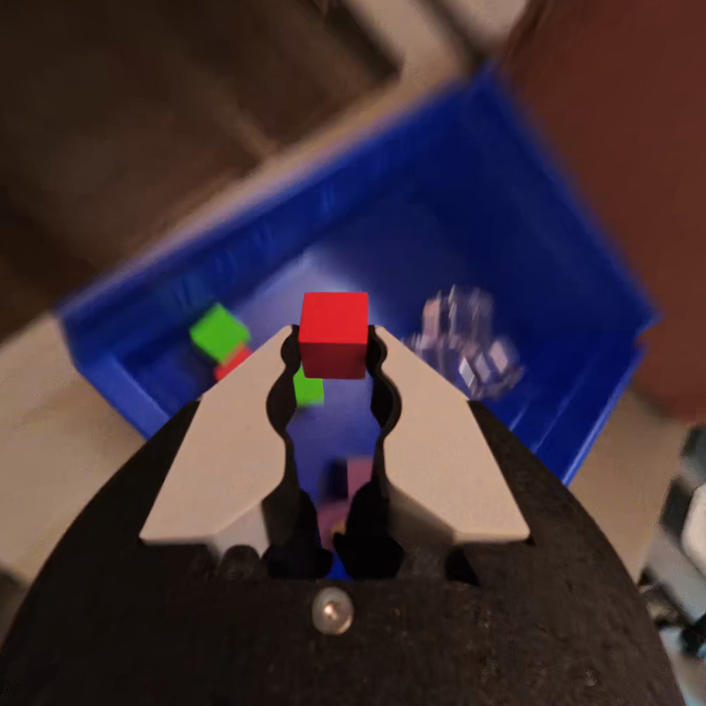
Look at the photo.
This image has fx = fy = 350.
Prompt: Find the depth of the point at (x=91, y=168).
A) 4.8 inches B) 15.4 inches C) 8.6 inches
Response: C

Prompt: How much distance lies between the point at (x=91, y=168) and the point at (x=107, y=275), point to point?
A) 4.5 inches B) 2.7 inches
Response: B

Prompt: Say the depth of the point at (x=107, y=275).
A) 20.9 inches B) 8.3 inches C) 13.1 inches
Response: B

Prompt: Tell me: the point at (x=340, y=39) or the point at (x=35, y=135), which is nearer the camera?
A) the point at (x=35, y=135) B) the point at (x=340, y=39)
Response: A

Prompt: Judging from the image, how far is the point at (x=340, y=39) from the point at (x=482, y=73)?
A) 6.3 inches B) 1.6 inches C) 3.2 inches D) 0.8 inches
Response: A

Prompt: Which is nearer to us in this shot, the point at (x=185, y=258) or the point at (x=482, y=73)?
A) the point at (x=185, y=258) B) the point at (x=482, y=73)
Response: A

Prompt: In this picture, how far from the camera is the point at (x=519, y=398)?
A) 2.7 inches B) 10.7 inches C) 5.4 inches
Response: B

